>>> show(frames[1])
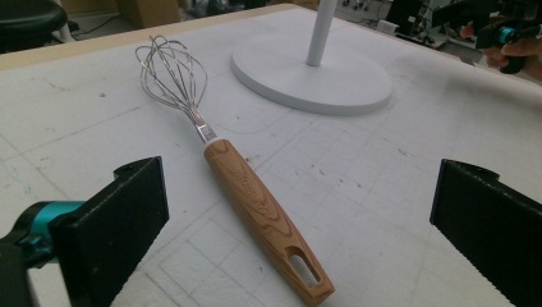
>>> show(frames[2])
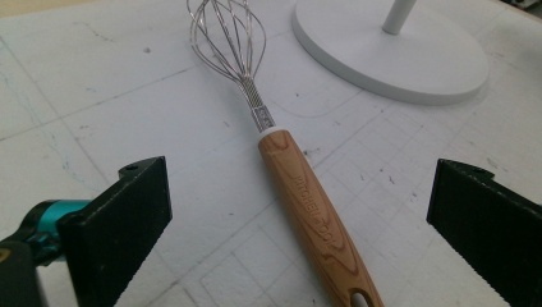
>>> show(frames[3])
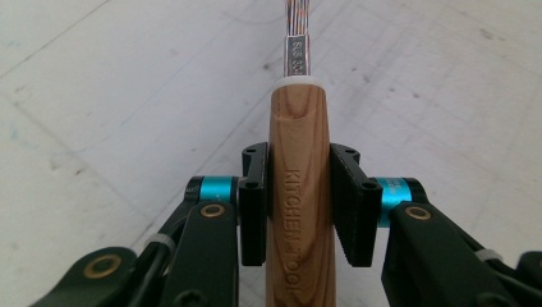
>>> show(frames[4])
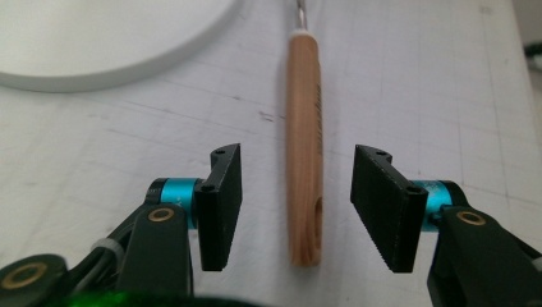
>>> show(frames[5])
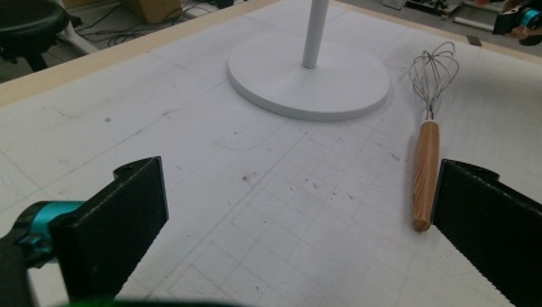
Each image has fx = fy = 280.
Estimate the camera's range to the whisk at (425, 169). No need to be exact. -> ~23 cm
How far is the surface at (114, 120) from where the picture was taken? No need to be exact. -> ~27 cm
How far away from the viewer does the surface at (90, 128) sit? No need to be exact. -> ~26 cm
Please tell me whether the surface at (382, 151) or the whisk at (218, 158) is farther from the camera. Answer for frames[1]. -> the surface at (382, 151)
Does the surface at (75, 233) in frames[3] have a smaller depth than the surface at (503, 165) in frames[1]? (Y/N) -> Y
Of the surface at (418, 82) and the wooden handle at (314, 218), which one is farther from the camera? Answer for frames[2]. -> the surface at (418, 82)
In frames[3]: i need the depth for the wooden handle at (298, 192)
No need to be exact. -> ~9 cm
